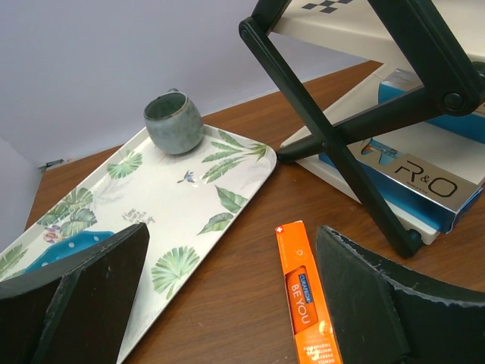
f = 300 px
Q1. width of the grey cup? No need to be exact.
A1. 4 inches

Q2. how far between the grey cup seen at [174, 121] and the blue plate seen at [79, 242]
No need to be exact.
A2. 9 inches

